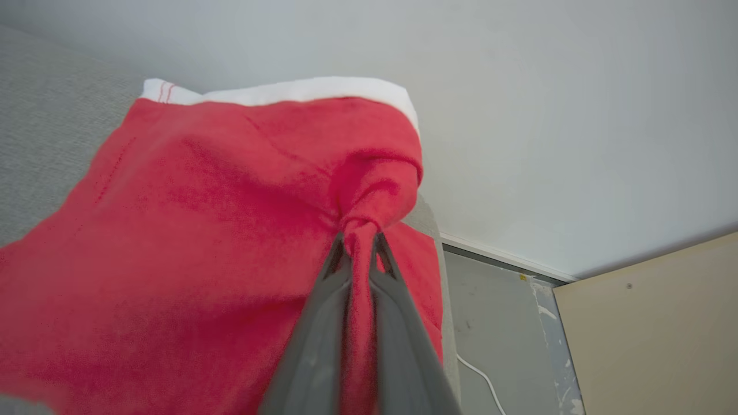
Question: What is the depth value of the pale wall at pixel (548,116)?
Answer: Close to 38 cm.

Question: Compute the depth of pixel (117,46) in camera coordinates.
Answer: Maybe 34 cm.

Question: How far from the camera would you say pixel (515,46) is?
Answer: It's 32 cm away.

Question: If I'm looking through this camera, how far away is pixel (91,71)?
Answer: 21 cm from the camera.

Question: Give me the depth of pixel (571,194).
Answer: Maybe 49 cm.

